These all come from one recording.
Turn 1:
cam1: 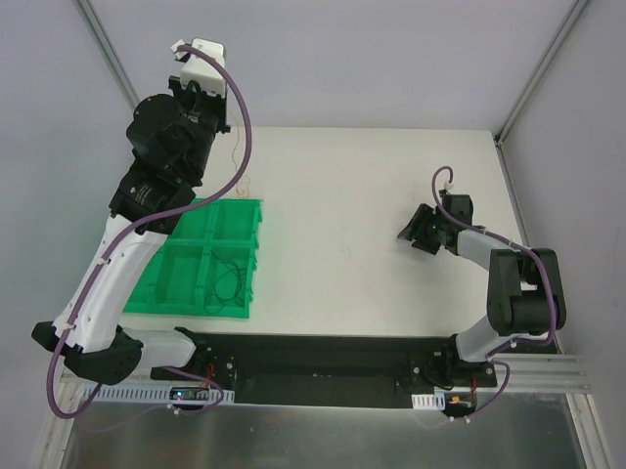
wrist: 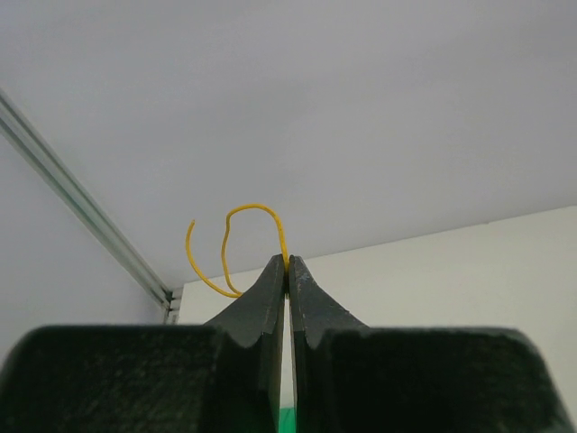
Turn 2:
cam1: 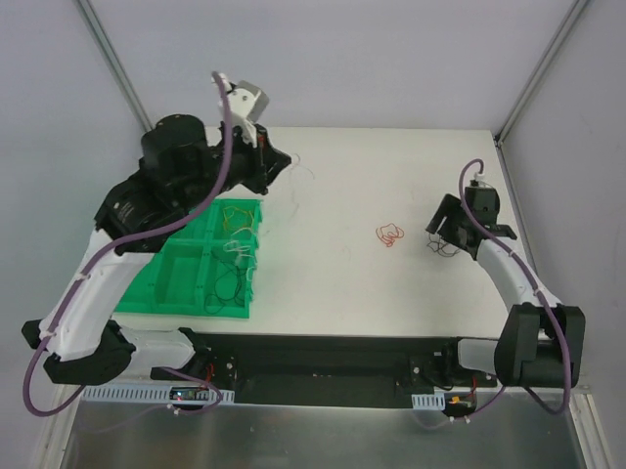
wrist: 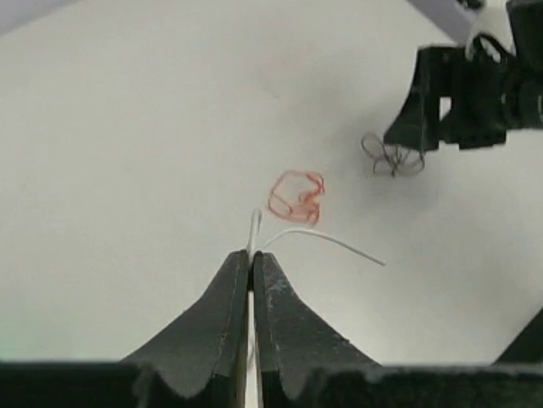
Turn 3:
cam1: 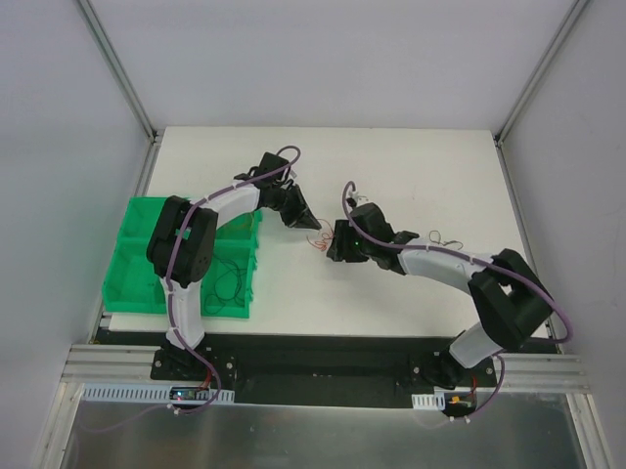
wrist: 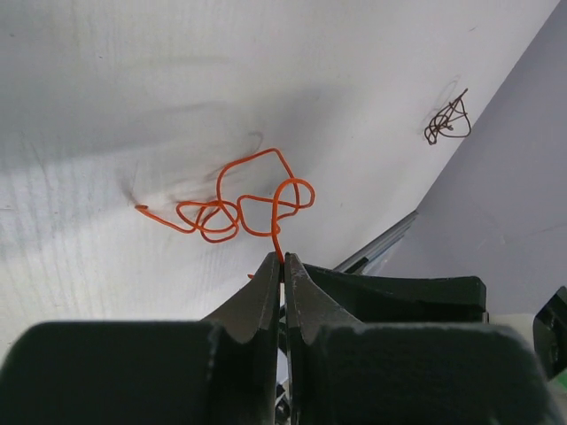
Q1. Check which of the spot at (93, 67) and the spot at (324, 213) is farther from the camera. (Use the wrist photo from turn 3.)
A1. The spot at (324, 213).

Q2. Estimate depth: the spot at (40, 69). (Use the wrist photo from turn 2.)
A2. 70.1cm.

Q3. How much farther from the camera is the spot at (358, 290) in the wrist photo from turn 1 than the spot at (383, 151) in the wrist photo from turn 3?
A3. 37.3cm.

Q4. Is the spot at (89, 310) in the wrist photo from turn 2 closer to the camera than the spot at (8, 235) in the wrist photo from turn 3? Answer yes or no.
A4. No.

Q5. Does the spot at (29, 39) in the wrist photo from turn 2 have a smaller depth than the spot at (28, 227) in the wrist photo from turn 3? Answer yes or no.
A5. No.

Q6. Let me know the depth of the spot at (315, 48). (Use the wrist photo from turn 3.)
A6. 17.3cm.

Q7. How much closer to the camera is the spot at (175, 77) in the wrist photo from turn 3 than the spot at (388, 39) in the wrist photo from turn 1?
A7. 35.5cm.

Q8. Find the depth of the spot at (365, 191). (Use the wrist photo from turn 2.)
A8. 69.6cm.

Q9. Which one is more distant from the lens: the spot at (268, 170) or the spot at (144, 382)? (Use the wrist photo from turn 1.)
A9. The spot at (268, 170).

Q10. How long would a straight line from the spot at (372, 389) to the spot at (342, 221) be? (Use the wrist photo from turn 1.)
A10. 70.3cm.

